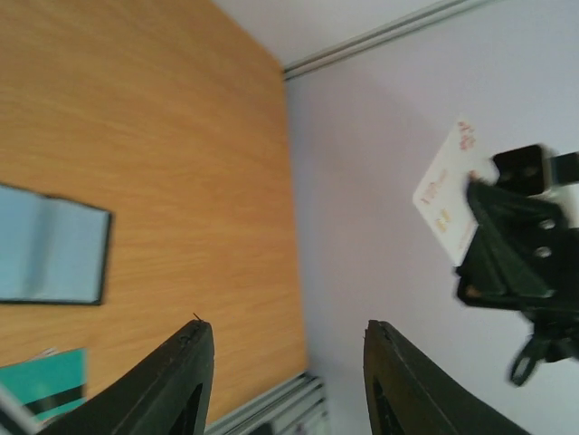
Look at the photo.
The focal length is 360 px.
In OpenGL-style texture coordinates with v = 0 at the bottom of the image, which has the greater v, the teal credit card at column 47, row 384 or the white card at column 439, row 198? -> the white card
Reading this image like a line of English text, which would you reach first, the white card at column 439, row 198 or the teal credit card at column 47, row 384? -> the teal credit card
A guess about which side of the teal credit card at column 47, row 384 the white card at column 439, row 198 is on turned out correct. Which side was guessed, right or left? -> right
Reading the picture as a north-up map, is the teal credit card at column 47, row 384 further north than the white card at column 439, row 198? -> no
